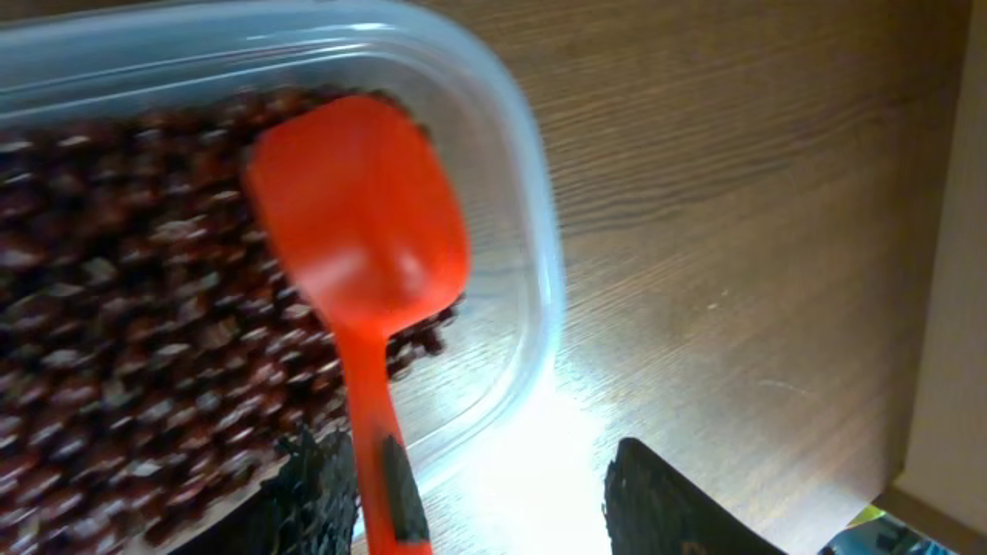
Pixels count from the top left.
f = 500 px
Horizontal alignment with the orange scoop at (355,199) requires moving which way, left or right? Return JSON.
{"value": "left"}
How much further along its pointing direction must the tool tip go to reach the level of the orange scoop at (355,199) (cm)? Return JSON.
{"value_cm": 2.6}
